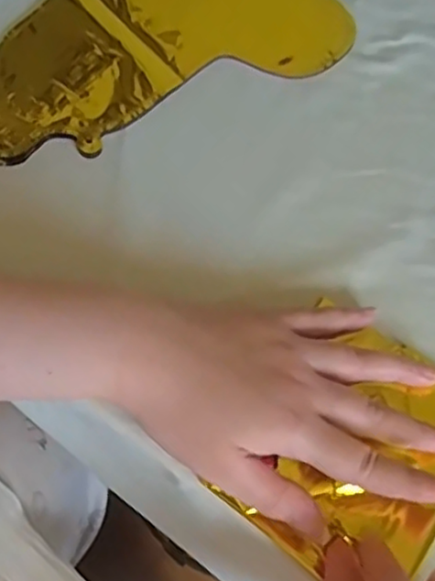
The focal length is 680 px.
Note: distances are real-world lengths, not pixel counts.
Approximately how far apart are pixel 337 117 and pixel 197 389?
233mm

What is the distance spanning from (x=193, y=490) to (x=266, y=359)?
0.077 meters

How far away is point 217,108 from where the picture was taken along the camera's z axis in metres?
0.455

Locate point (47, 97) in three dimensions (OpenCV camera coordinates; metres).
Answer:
(-0.111, -0.126, 0.435)

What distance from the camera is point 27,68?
1.459 feet

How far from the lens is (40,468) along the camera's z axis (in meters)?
0.504

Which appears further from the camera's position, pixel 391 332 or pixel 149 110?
pixel 149 110

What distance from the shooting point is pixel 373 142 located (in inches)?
17.91

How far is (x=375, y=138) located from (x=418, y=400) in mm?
177

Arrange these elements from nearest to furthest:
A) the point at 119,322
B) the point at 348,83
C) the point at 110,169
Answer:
the point at 119,322
the point at 110,169
the point at 348,83

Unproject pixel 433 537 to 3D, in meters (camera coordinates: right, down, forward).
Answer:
(0.104, 0.120, 0.345)

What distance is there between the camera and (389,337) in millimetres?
394

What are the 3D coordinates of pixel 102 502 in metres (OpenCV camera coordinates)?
(-0.098, 0.180, 0.580)

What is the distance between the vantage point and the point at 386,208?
1.417ft

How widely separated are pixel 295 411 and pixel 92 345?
0.102 metres

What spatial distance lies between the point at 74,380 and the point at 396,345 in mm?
182

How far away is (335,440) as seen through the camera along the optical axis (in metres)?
0.333

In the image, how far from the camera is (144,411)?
0.320m

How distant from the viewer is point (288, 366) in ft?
1.123

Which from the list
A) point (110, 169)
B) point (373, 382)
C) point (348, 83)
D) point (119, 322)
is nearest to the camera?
point (119, 322)

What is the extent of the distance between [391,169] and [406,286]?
85mm

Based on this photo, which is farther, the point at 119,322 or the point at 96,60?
the point at 96,60

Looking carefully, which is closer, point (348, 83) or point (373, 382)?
point (373, 382)
